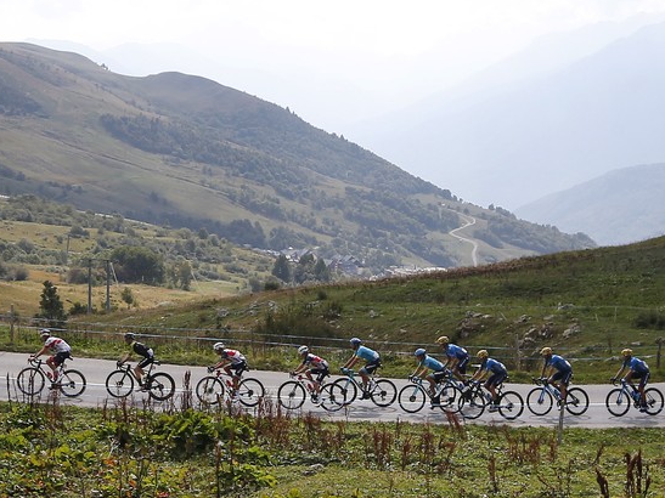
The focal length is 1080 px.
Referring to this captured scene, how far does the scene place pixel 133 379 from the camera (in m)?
26.1

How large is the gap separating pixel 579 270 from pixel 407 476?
44343mm

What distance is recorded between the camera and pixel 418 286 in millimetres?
56823

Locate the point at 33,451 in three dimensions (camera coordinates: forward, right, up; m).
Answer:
(16.94, -4.84, -3.30)

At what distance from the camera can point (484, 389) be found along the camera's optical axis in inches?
1084

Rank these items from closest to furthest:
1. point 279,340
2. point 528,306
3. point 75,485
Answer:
1. point 75,485
2. point 279,340
3. point 528,306

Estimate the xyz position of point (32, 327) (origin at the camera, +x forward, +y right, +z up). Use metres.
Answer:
(36.66, -10.51, -2.76)

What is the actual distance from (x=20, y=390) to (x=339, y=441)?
8.61 m

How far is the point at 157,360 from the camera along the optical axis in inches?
1274

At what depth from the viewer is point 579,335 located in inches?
1739

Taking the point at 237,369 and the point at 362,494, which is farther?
the point at 237,369

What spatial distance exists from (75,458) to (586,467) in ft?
27.5

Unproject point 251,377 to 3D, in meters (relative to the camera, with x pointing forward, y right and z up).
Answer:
(29.79, -2.30, -3.56)

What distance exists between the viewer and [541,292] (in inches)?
2157

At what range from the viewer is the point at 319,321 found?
4878 cm

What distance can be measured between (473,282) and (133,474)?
139 feet

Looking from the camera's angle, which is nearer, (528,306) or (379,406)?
(379,406)

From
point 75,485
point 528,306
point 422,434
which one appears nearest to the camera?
point 75,485

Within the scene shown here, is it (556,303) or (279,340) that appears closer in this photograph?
(279,340)

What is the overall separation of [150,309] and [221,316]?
1127 cm

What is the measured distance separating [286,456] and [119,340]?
18.5m

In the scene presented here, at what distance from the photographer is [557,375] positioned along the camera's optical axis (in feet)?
90.4

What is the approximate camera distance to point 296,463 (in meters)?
18.1
